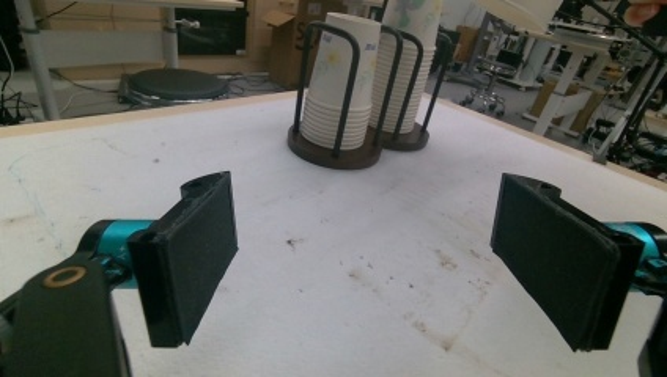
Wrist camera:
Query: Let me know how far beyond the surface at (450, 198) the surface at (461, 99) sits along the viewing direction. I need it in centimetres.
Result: 299.4 centimeters
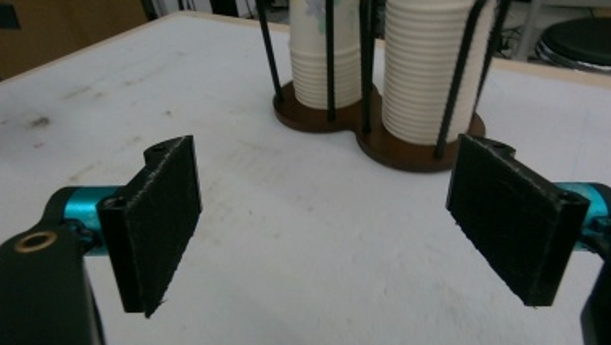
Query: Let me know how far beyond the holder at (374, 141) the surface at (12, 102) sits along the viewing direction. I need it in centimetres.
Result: 15.4 centimeters
